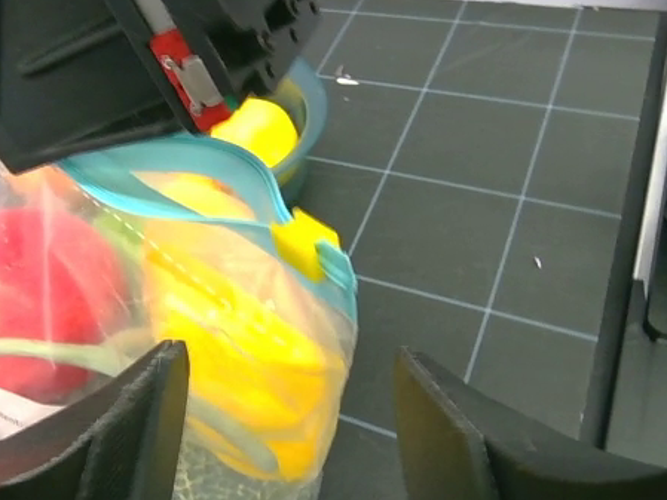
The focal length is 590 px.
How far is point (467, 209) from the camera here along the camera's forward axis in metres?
0.46

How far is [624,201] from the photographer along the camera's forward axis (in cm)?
43.9

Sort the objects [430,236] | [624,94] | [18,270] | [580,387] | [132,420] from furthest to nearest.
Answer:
1. [624,94]
2. [430,236]
3. [580,387]
4. [18,270]
5. [132,420]

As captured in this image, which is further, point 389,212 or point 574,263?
point 389,212

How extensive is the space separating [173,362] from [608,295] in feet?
1.13

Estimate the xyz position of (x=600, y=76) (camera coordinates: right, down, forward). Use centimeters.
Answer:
(23.0, -14.9, 52.3)

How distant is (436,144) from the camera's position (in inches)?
19.72

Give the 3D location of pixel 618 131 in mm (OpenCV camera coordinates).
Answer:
(227, -94, 481)

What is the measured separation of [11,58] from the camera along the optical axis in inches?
5.60

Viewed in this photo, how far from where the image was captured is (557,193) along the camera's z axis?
453mm

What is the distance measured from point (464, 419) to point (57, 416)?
6.9cm

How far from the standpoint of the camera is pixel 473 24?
0.59 m

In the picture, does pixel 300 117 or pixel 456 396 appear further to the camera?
pixel 300 117

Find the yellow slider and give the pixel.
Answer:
[306,242]

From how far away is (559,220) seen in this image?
0.44 m

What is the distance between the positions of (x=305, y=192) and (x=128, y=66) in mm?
356

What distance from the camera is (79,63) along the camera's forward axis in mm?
137

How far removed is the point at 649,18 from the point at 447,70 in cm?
18.9

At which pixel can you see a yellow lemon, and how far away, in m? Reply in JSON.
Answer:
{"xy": [235, 339], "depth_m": 0.170}
